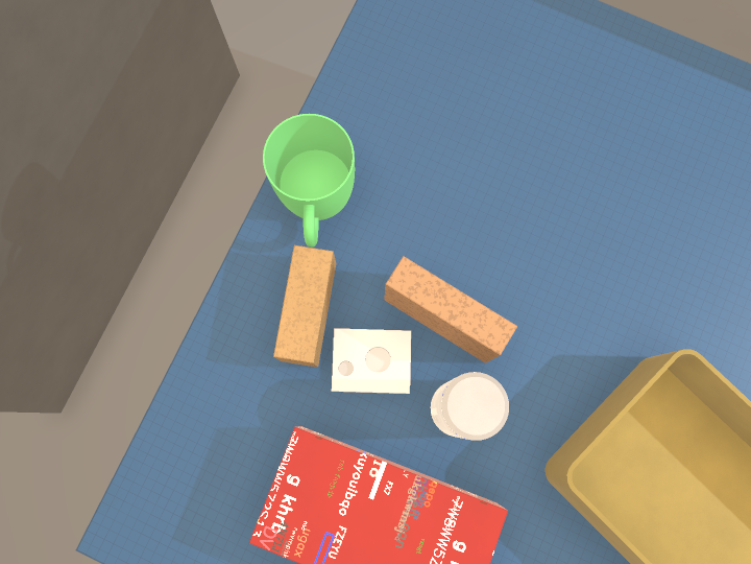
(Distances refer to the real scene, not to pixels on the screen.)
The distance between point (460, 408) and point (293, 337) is 17.2 centimetres.
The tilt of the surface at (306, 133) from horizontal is 88 degrees.
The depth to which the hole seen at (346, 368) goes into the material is 0.5 centimetres.
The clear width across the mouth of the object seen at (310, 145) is 7.9 centimetres.
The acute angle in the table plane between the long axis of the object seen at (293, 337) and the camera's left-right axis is 81 degrees.
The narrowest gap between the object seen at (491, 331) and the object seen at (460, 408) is 2.4 centimetres.
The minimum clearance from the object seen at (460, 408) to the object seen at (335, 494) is 4.2 centimetres.
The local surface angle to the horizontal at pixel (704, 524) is 0 degrees.
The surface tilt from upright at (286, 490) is 90 degrees.
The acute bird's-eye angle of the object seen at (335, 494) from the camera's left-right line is 21 degrees.
